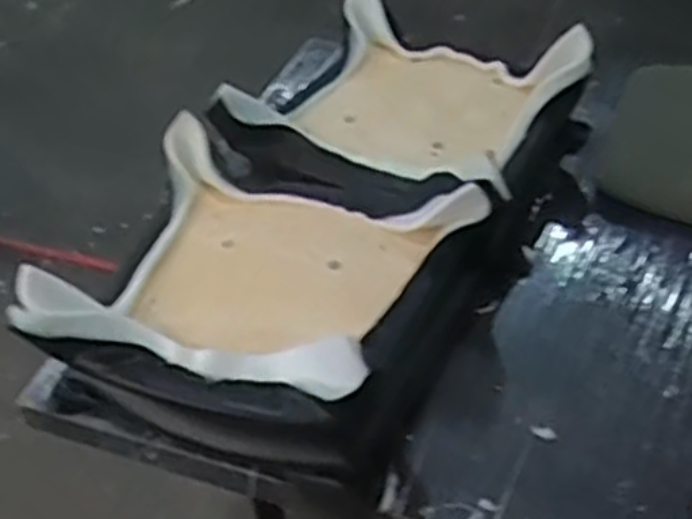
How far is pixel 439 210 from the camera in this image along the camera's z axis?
51.35 inches

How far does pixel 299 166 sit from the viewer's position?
4.849 feet

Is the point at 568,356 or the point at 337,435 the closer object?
the point at 337,435

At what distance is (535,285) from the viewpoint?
1379 millimetres

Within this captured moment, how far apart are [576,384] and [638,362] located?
95 millimetres

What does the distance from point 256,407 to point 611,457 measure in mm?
446

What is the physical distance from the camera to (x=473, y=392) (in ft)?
4.12

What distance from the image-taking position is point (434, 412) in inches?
48.24

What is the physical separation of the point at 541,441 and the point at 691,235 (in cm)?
47.0

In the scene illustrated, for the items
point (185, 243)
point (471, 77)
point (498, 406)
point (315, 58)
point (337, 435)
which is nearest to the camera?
point (337, 435)

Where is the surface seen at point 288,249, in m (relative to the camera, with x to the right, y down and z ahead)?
(-0.084, -0.015, 1.336)

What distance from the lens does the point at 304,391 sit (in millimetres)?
1087

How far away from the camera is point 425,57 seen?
5.824 feet

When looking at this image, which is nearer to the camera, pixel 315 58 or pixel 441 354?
pixel 441 354

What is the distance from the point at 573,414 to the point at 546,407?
0.118ft

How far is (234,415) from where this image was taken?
1.15 metres

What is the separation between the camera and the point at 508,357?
4.204 ft

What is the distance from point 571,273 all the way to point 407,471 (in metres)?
0.46

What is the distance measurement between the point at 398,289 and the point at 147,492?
1223 millimetres

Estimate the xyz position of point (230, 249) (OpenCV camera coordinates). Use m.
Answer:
(-0.174, -0.015, 1.373)

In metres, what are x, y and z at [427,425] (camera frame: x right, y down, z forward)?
(0.108, 0.219, 1.208)

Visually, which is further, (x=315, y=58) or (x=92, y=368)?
(x=315, y=58)

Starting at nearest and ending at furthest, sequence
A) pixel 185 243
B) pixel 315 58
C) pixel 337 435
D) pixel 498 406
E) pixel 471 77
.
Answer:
pixel 337 435 < pixel 498 406 < pixel 185 243 < pixel 471 77 < pixel 315 58
